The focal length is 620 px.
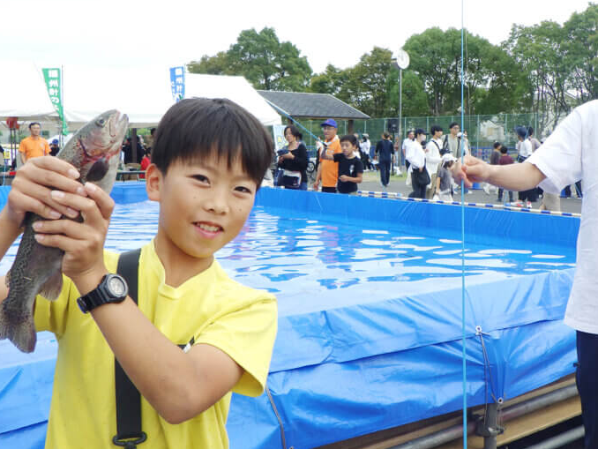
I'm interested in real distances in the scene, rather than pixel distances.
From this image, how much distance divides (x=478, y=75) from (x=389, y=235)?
126ft

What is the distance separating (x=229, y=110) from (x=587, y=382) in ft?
5.85

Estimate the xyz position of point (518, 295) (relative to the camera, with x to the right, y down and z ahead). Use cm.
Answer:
(131, 43, 369)

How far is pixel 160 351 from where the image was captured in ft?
3.13

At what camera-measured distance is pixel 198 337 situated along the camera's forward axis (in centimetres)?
114

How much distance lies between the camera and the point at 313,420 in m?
2.83

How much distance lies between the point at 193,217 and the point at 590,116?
1.83 m

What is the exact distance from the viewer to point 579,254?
2.33 metres

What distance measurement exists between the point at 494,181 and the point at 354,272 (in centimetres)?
439

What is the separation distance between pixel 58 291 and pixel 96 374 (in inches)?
7.4

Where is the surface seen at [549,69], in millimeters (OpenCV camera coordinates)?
(15745, -9776, 37886)

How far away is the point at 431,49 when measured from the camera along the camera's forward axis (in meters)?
46.4

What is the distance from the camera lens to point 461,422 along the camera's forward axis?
3393 mm

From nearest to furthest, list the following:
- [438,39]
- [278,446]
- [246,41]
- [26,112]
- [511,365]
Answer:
[278,446] → [511,365] → [26,112] → [438,39] → [246,41]

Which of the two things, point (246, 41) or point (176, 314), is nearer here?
point (176, 314)

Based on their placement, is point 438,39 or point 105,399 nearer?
point 105,399

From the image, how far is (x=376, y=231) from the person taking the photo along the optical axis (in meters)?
9.98

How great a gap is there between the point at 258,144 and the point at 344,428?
2061 mm

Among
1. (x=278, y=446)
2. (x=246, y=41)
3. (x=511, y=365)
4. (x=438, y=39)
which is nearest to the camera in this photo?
(x=278, y=446)

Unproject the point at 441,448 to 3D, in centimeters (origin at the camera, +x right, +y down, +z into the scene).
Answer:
(76, 119, 335)

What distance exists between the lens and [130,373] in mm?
952

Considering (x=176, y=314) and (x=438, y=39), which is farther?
(x=438, y=39)

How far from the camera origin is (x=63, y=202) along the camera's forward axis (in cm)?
89
